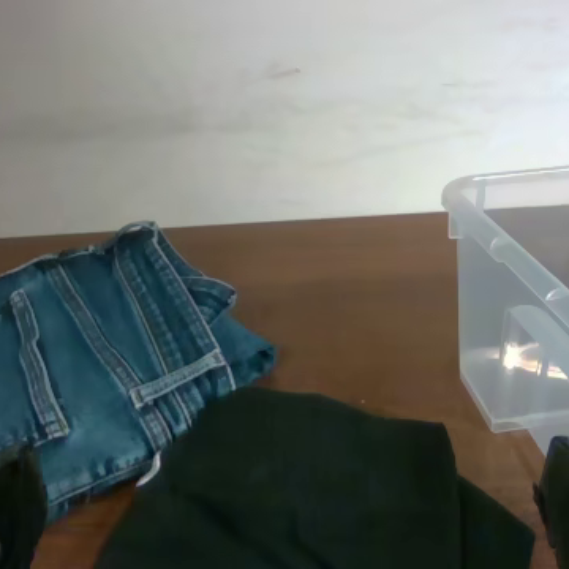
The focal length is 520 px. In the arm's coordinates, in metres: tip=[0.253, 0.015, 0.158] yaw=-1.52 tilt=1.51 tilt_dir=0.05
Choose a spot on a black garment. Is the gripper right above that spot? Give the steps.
Black garment: at (312, 473)
Spot straight below the gripper: below the image
Gap right in the image ~ -0.001 m
Gap up in the image ~ 0.110 m
Image right, in the arm's axes = (cos(yaw), sin(yaw)) = (cos(-1.52), sin(-1.52)) = (0.051, -0.999)
Image up, in the arm's axes = (-sin(yaw), cos(yaw)) = (0.999, 0.051)
Move = gap right * image right + gap up * image up = -0.001 * (0.051, -0.999) + 0.110 * (0.999, 0.051) = (0.110, 0.007) m
Target = tip + move = (0.253, 0.015) + (0.110, 0.007) = (0.363, 0.022) m
Distance to move = sqrt(0.110**2 + 0.007**2) = 0.110 m
Lined up (within 0.02 m)? 0.110 >= 0.02, so no
